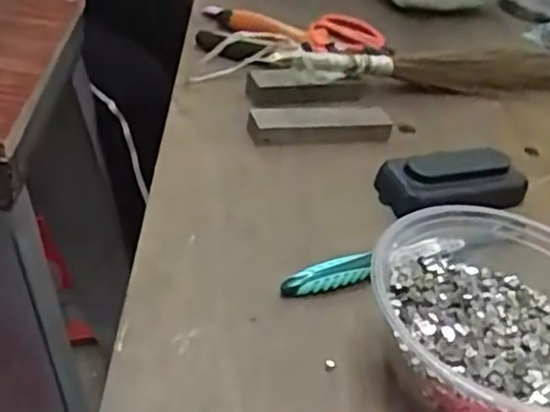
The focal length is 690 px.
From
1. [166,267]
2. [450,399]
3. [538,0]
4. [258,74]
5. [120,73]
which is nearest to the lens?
[450,399]

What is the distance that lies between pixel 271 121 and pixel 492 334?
242 millimetres

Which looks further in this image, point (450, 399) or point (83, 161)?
point (83, 161)

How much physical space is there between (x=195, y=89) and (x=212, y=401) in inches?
11.84

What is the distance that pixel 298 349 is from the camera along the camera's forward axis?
356 millimetres

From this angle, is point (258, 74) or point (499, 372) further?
point (258, 74)

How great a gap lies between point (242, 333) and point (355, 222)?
134mm

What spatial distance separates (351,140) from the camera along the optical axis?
0.52m

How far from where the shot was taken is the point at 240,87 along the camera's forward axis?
56.4cm

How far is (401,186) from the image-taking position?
0.47 m

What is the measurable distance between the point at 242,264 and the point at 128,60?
598mm

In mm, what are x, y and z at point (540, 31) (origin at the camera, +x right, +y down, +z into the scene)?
(288, -189, 760)

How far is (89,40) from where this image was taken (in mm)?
880

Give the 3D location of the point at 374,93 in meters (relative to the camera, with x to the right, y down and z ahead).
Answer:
(0.084, -0.096, 0.594)

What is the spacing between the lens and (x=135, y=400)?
0.32m

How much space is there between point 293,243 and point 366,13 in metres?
0.43

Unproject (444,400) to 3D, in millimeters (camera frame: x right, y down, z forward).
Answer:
(75, 86, 308)

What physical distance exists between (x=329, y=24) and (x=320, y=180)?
0.788ft

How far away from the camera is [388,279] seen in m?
0.34

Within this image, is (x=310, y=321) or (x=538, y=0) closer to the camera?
(x=310, y=321)

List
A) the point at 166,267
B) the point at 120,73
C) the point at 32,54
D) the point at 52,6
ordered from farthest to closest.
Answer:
the point at 120,73, the point at 52,6, the point at 32,54, the point at 166,267

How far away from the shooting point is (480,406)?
0.30 meters

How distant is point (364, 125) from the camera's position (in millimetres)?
527
